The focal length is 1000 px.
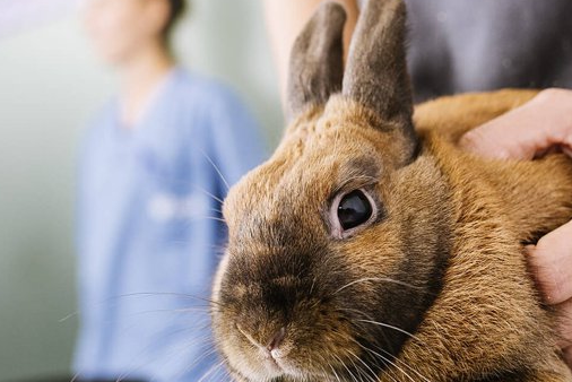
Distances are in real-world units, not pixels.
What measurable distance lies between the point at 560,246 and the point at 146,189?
2.26 metres

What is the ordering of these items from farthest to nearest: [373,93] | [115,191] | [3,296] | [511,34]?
[3,296]
[115,191]
[511,34]
[373,93]

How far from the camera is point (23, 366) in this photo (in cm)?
337

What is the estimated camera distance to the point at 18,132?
3.51 m

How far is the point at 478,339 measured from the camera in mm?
677

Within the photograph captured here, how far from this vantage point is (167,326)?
264cm

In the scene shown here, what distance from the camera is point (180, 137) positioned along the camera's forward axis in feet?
9.13

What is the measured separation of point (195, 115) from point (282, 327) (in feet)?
7.13

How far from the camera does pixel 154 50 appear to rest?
297 cm

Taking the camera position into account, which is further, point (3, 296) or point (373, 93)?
point (3, 296)

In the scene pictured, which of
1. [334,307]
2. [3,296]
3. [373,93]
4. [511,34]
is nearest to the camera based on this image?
[334,307]

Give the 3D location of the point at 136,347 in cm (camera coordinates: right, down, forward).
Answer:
(-42, 44, 276)

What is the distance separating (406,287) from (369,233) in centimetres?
5

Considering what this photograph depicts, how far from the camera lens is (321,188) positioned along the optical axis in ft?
2.27

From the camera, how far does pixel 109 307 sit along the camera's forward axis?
9.51 feet

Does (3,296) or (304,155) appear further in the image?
(3,296)

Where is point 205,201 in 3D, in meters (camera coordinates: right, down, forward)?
(-0.22, 0.03, 2.72)

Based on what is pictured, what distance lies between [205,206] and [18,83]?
3.69 ft

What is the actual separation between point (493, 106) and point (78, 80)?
259cm

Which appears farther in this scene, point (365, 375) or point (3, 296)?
point (3, 296)

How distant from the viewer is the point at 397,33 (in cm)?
77

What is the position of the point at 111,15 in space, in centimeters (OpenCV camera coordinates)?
(-52, -52, 303)
